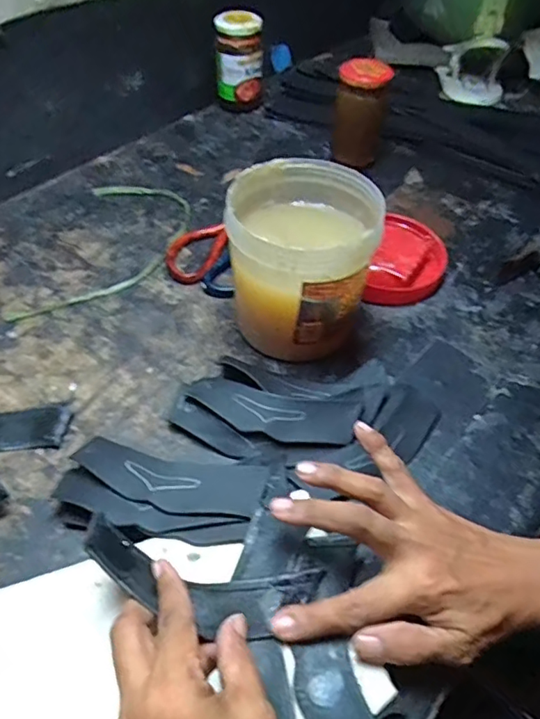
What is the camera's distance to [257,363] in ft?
1.549

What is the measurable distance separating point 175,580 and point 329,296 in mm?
227

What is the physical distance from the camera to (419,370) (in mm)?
474

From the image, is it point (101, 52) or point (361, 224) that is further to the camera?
point (101, 52)

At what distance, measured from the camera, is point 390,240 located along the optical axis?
0.554 metres

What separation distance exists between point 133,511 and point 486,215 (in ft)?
1.657

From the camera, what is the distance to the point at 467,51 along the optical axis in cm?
77.6

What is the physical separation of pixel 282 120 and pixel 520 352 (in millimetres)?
461

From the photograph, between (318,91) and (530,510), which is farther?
(318,91)

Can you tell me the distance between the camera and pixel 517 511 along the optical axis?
1.287 ft

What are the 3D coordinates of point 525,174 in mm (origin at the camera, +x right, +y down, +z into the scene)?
(313, -227, 668)

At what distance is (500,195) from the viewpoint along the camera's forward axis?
649 millimetres

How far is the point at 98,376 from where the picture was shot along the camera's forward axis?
461 millimetres

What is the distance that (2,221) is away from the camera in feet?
1.938

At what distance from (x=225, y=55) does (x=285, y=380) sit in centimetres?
48.2

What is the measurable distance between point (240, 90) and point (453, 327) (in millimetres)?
446

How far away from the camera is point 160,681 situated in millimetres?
241

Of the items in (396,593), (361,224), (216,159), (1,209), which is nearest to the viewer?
(396,593)

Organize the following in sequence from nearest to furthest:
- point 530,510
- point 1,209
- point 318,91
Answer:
point 530,510, point 1,209, point 318,91

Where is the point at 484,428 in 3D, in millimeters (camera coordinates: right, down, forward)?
(172, 55, 436)

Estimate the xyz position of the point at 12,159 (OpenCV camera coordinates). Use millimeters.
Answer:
(-300, -233, 635)

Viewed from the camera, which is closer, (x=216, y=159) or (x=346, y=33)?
(x=216, y=159)

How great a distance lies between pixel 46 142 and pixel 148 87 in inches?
6.12
